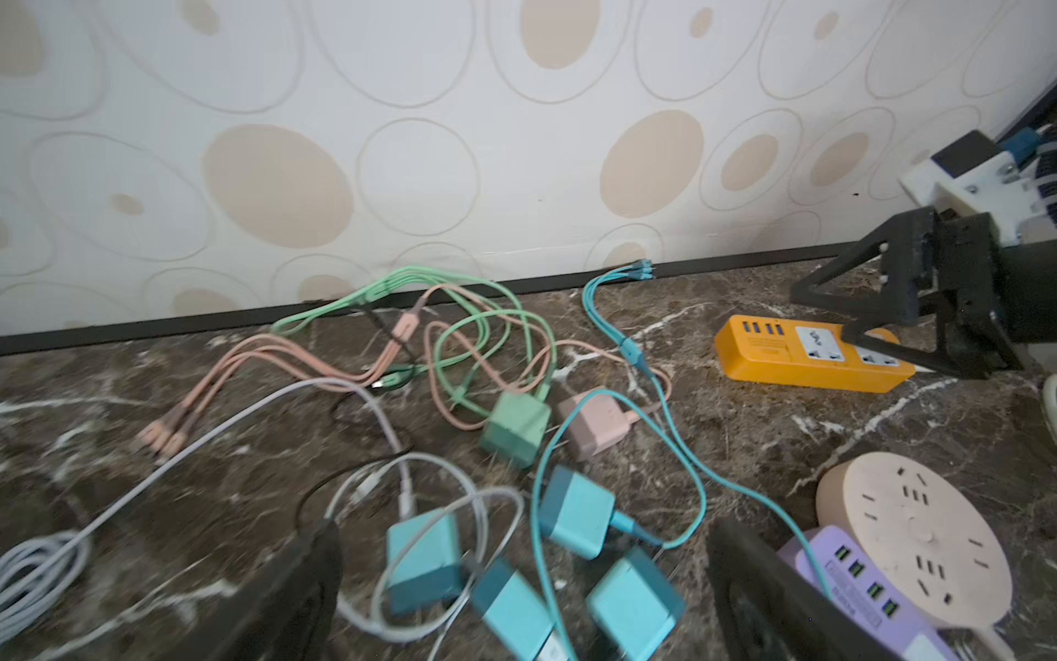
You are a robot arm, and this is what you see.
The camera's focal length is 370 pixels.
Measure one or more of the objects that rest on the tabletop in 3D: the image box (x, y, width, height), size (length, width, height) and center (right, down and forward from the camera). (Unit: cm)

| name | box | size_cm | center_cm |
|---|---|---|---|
| teal cube charger | [480, 392, 71, 76] | [4.5, 4.1, 3.4] | [-0.9, 7.2, 28.6] |

